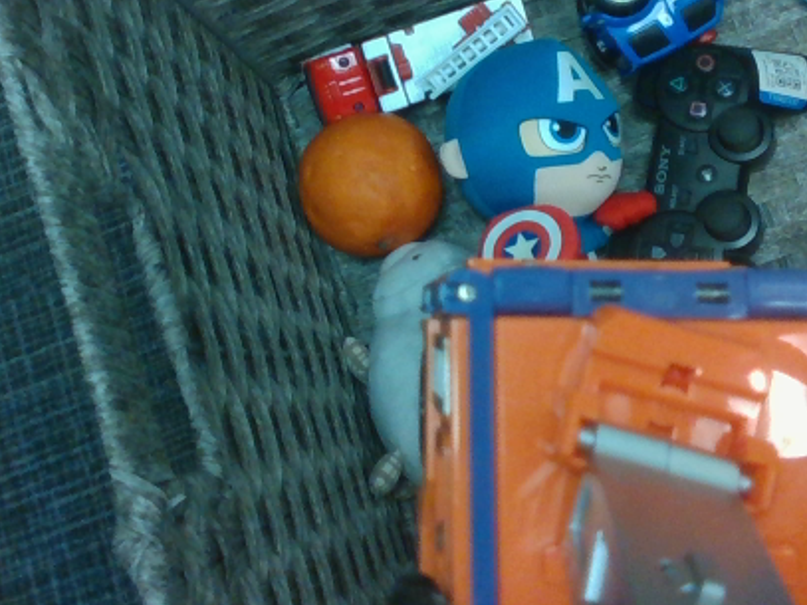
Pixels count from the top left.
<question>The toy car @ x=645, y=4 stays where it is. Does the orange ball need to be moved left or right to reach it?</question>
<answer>right</answer>
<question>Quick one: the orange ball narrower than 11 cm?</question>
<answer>yes</answer>
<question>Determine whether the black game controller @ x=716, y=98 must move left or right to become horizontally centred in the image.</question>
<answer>left</answer>
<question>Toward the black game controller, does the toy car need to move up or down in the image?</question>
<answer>down</answer>
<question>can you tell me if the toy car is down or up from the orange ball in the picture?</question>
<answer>up</answer>
